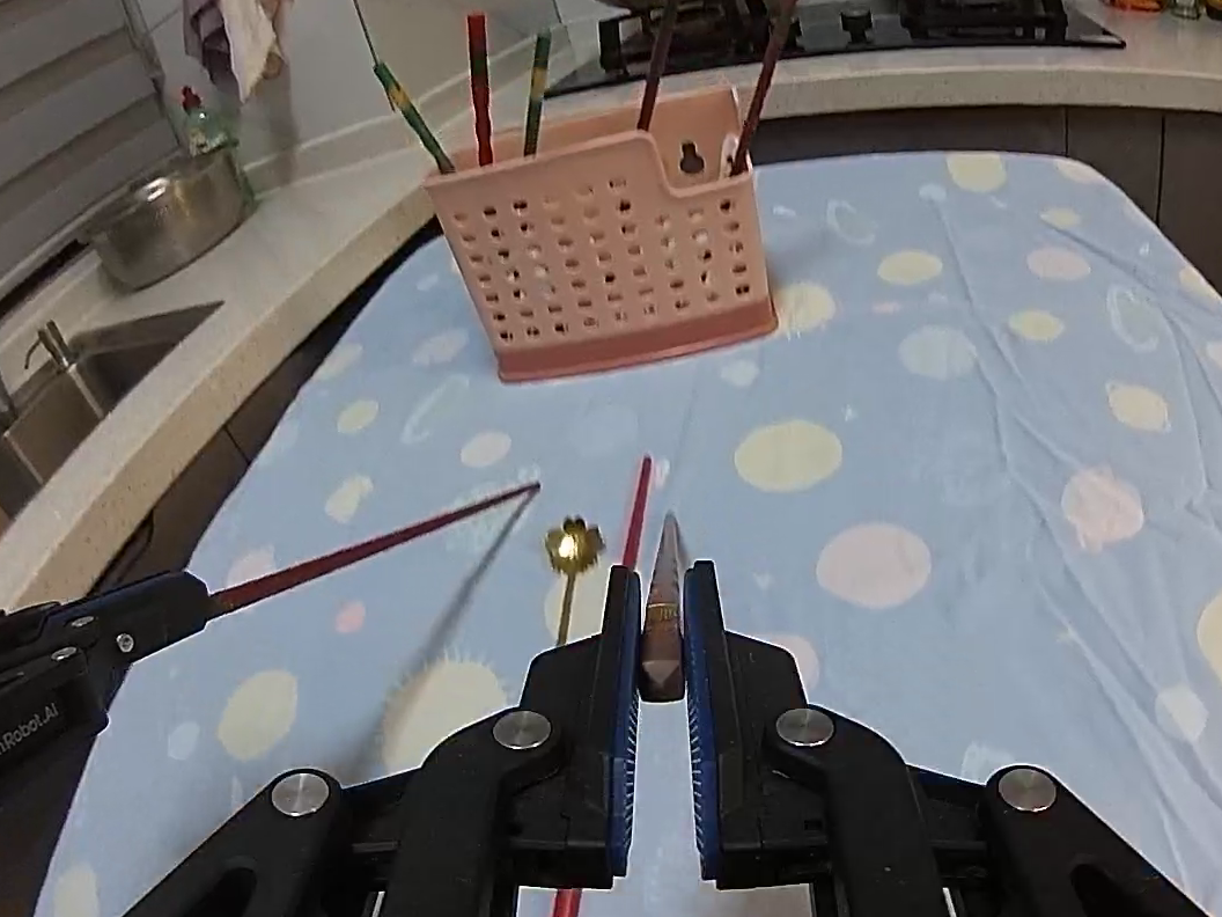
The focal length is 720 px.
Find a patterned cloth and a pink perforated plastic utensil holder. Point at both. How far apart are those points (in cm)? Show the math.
Patterned cloth: at (1023, 499), depth ≈ 29.4 cm
Pink perforated plastic utensil holder: at (600, 252), depth ≈ 40.2 cm
Difference in the image plane ≈ 23.7 cm
Depth difference = 40.2 − 29.4 = 10.8 cm
Straight-line distance = √(difference in the image plane² + depth difference²) = √(23.7² + 10.8²) = 26.0 cm
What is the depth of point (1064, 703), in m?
0.217
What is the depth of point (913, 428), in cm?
34.7
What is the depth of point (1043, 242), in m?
0.458
